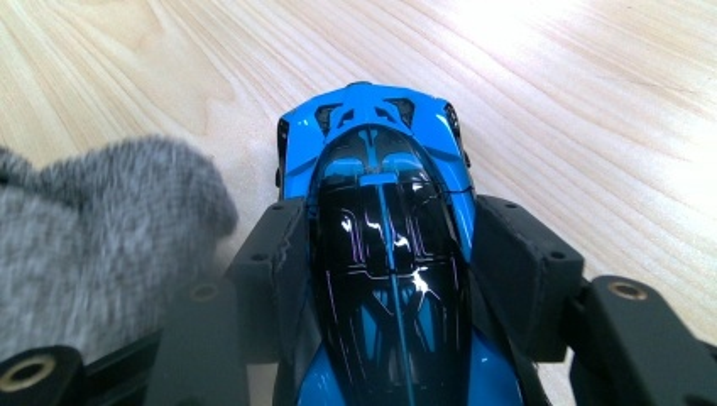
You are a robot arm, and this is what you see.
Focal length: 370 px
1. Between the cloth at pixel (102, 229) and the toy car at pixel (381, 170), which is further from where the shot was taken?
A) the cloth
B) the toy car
B
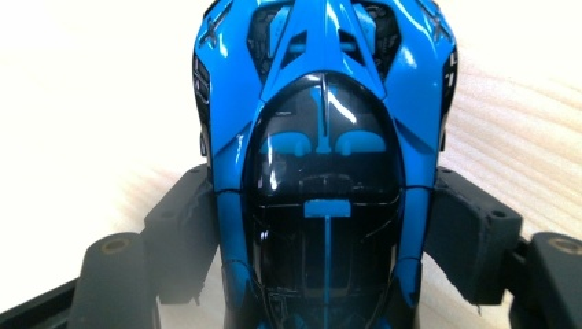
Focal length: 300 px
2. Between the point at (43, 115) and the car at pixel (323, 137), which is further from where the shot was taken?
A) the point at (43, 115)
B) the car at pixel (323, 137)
A
